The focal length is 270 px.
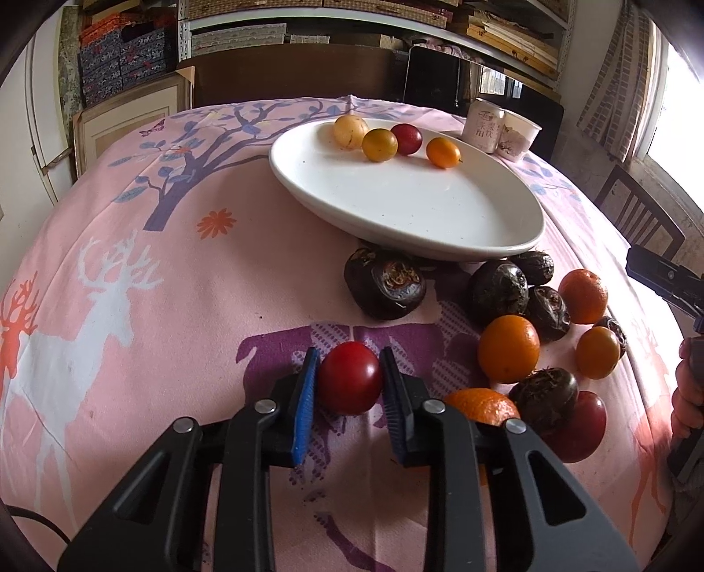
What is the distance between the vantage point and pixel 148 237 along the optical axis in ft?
0.560

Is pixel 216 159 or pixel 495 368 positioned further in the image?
pixel 216 159

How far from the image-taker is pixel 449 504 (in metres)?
0.041

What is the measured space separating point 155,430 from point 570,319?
0.903 ft

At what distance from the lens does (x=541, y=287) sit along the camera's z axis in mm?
156

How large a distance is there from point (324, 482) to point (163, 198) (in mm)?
262

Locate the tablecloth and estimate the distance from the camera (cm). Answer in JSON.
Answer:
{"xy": [176, 308], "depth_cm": 13.7}

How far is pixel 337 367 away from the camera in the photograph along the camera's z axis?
104 millimetres

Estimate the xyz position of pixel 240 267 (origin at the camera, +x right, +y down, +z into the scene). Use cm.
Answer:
(-6.8, -1.4, 16.2)

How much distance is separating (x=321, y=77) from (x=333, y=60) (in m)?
0.088

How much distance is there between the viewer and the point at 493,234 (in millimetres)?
203

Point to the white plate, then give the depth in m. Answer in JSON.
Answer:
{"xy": [396, 211], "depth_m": 0.204}

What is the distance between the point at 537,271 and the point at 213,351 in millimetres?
207

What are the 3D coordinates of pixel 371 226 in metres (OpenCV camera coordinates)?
(0.012, -0.033, 0.141)

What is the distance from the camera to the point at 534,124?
33.3cm

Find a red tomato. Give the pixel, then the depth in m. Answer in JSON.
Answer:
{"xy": [351, 377], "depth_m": 0.101}

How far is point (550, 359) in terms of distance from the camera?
14.2 centimetres

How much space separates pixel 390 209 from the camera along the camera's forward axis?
0.673ft

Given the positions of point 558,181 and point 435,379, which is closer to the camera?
point 435,379

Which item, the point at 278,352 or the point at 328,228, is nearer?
the point at 278,352
